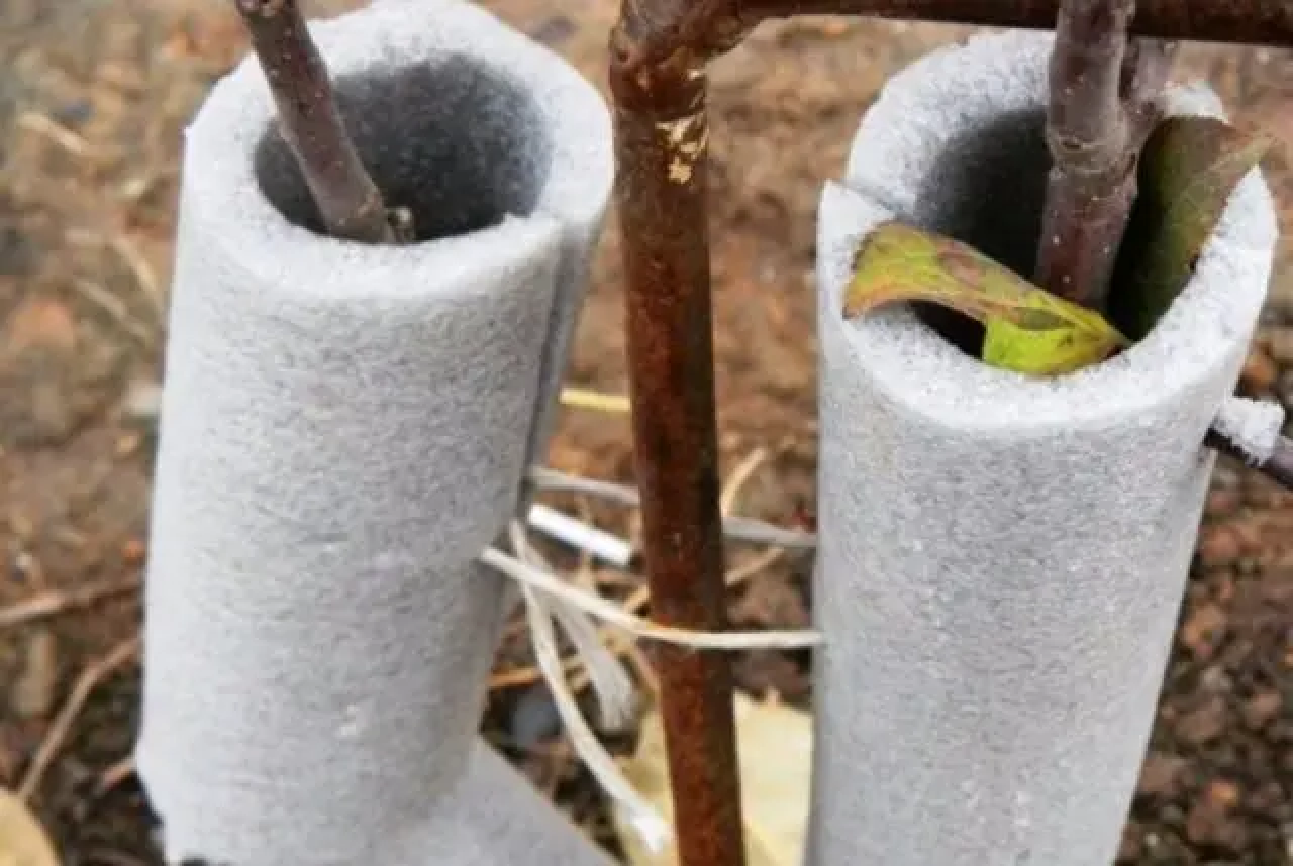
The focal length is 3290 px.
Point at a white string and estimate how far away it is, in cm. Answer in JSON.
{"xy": [607, 665], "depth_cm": 50.3}
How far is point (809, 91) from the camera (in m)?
0.75
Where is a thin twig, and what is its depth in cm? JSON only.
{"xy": [73, 711], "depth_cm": 66.8}
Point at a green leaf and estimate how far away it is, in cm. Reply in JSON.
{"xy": [980, 299], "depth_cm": 40.5}
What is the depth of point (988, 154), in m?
0.44
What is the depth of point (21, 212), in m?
0.75
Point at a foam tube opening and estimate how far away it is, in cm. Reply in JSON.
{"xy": [429, 148], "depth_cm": 48.2}
